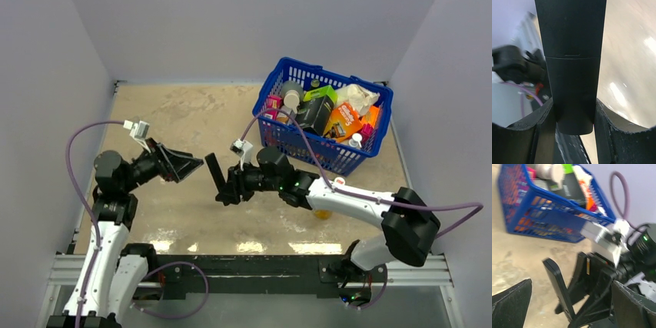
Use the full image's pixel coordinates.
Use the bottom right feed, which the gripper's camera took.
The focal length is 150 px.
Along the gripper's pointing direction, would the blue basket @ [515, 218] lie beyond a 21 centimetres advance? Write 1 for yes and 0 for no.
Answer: 1
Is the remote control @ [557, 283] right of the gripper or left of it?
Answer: Left
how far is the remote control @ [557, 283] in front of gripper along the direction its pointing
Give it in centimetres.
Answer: 2 centimetres
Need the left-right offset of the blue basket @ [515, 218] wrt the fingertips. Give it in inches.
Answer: Left 6 inches
